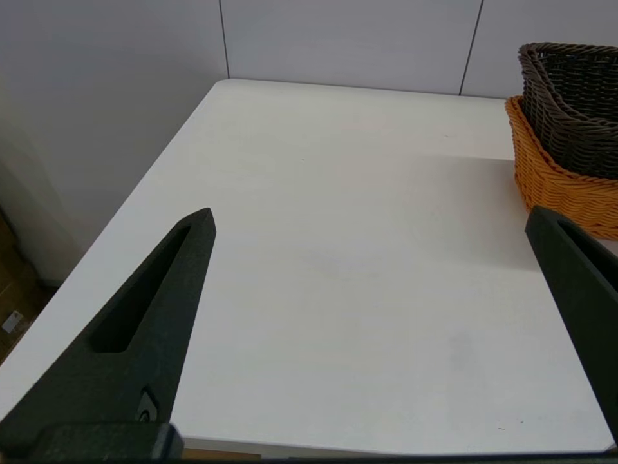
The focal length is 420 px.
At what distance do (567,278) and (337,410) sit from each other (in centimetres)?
22.2

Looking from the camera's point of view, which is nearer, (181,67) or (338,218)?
(338,218)

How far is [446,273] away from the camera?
0.38 meters

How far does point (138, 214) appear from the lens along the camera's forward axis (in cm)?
43.6

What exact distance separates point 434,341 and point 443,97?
0.50 m

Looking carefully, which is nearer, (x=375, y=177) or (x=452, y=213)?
(x=452, y=213)

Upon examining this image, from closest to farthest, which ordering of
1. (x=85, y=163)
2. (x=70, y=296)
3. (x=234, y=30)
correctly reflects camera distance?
(x=70, y=296)
(x=234, y=30)
(x=85, y=163)

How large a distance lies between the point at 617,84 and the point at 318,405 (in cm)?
48.7

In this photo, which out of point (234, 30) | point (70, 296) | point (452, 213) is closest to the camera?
point (70, 296)

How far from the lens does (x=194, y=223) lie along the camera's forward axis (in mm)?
113

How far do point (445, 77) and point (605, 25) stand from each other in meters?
0.25

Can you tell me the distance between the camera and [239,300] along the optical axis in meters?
0.36

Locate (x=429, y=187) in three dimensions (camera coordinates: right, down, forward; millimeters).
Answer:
(145, -54, 490)

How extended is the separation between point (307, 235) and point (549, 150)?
249mm

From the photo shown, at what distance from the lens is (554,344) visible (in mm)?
323

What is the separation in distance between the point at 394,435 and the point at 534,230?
0.21 meters

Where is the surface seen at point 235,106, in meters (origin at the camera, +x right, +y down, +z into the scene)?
(-0.108, -0.187, 0.633)

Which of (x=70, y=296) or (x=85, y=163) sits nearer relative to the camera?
(x=70, y=296)

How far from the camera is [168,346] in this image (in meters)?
0.09

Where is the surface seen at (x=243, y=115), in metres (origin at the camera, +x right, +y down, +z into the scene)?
(-0.093, -0.169, 0.612)

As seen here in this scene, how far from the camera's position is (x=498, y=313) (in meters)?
0.35

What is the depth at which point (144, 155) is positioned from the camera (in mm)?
846

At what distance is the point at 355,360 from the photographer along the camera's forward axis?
31.3 centimetres
